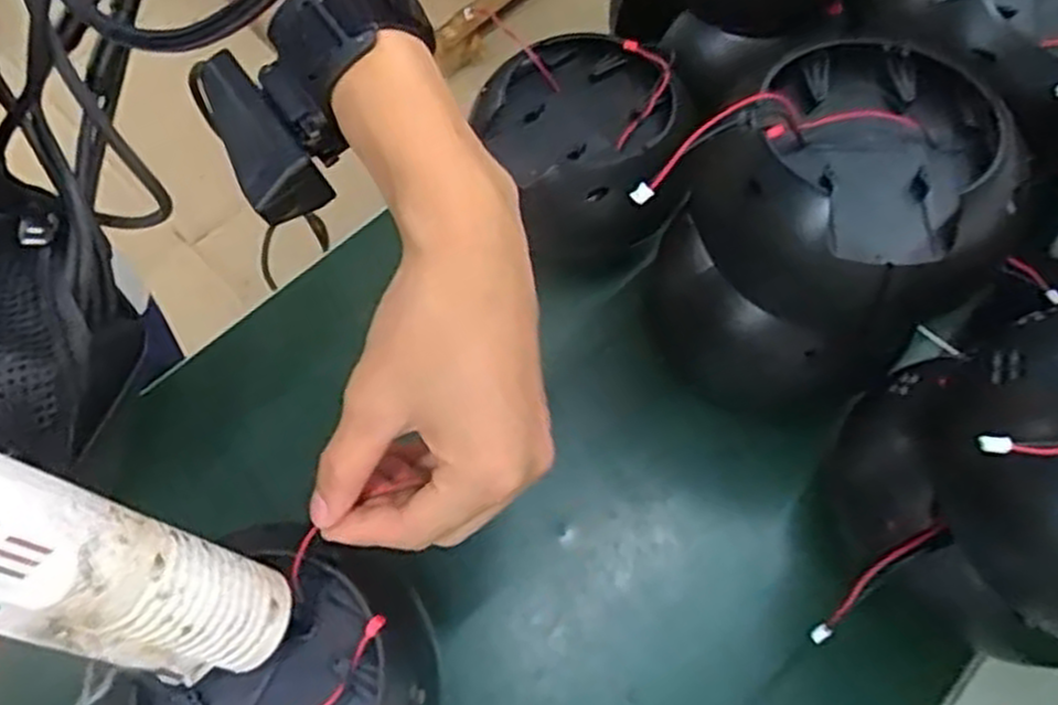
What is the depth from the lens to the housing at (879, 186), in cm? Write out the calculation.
Edges: (688, 186), (1030, 186)
Real span parallel to the image plane ~ 15.2 cm
Span in pixels = 1030 - 688 = 342 px
Focal length ~ 860 px
Distance from the camera = focal length * real span / span in pixels = 860 * 15.2 / 342 = 38.2 cm
